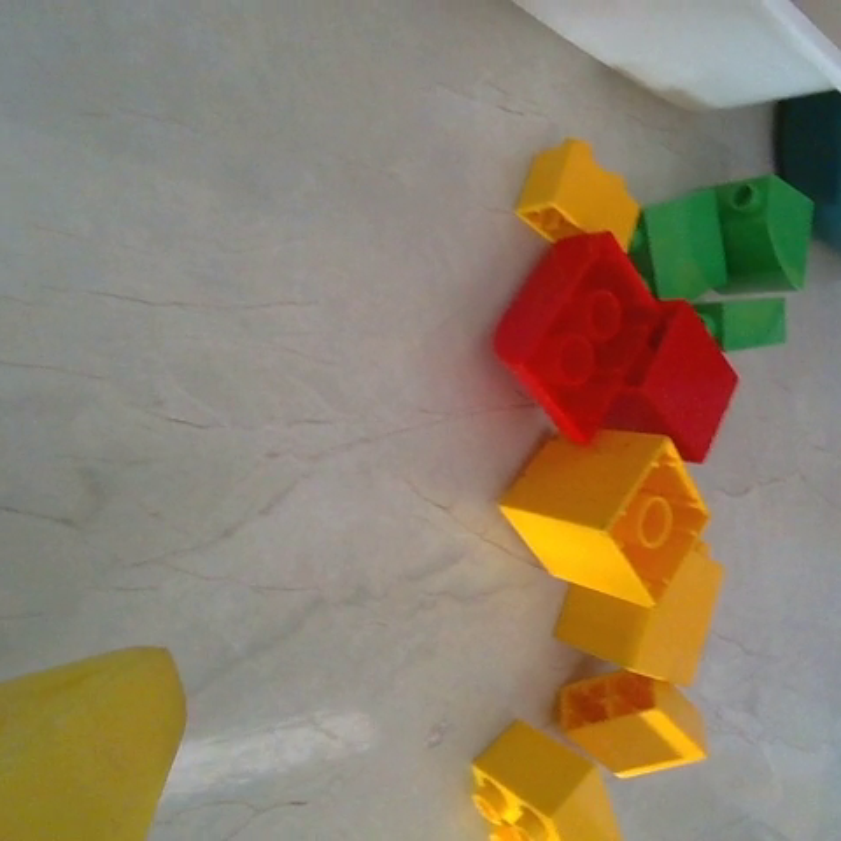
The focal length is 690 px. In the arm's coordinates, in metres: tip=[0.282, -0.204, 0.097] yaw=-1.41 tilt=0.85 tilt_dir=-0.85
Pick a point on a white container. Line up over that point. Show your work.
White container: pixel (706, 53)
Spot straight below the gripper: (271, 574)
Gap right in the image ≈ 0.097 m
Gap up in the image ≈ 0.126 m
Image right, in the arm's axes = (cos(yaw), sin(yaw)) = (cos(-1.41), sin(-1.41)) = (0.160, -0.987)
Image up, in the arm's axes = (-sin(yaw), cos(yaw)) = (0.987, 0.160)
Move = gap right * image right + gap up * image up = 0.097 * (0.160, -0.987) + 0.126 * (0.987, 0.160) = (0.140, -0.076) m
Target = tip + move = (0.282, -0.204) + (0.140, -0.076) = (0.422, -0.280) m
Length of the move = sqrt(0.140^2 + (-0.076)^2) = 0.159 m
Lined up already (within 0.02 m)? 0.159 >= 0.02, so no
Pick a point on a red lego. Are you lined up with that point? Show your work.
Red lego: pixel (612, 358)
Spot straight below the gripper: (271, 574)
Gap right in the image ≈ 0.084 m
Gap up in the image ≈ 0.048 m
Image right, in the arm's axes = (cos(yaw), sin(yaw)) = (cos(-1.41), sin(-1.41)) = (0.160, -0.987)
Image up, in the arm's axes = (-sin(yaw), cos(yaw)) = (0.987, 0.160)
Move = gap right * image right + gap up * image up = 0.084 * (0.160, -0.987) + 0.048 * (0.987, 0.160) = (0.061, -0.075) m
Target = tip + move = (0.282, -0.204) + (0.061, -0.075) = (0.343, -0.279) m
Length of the move = sqrt(0.061^2 + (-0.075)^2) = 0.097 m
Lined up (within 0.02 m)? 0.097 >= 0.02, so no
